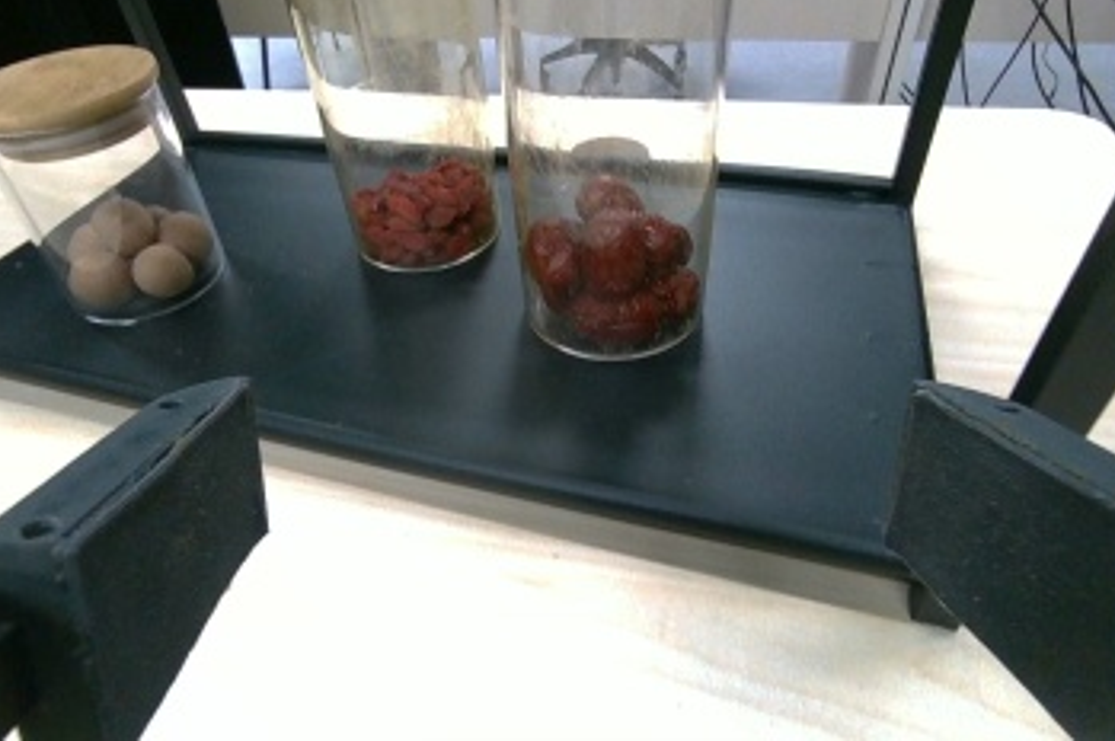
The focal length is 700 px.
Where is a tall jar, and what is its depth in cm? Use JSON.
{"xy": [611, 36], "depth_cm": 17.2}
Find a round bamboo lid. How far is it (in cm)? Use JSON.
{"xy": [55, 94], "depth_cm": 23.5}
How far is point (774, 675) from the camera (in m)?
0.16
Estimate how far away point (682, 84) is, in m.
0.18
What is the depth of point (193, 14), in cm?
125.4
